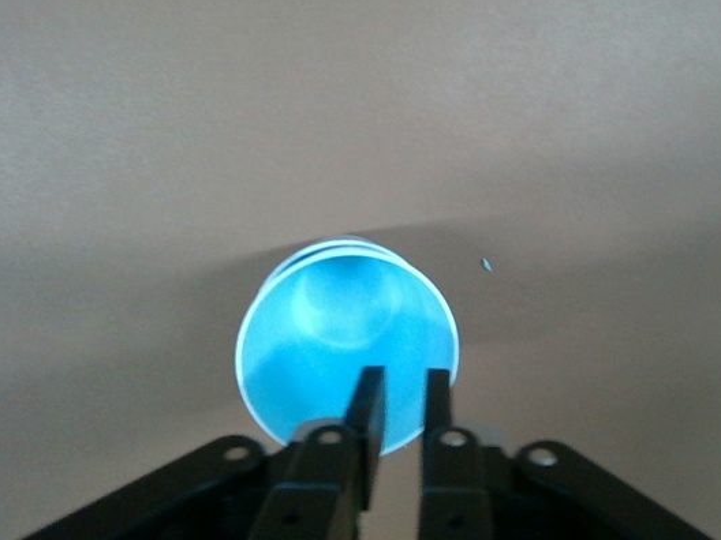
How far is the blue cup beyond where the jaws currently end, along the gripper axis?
I'd say 4.4 in.

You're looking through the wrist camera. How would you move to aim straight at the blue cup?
Shift it 1.5 in left and 0.2 in up.

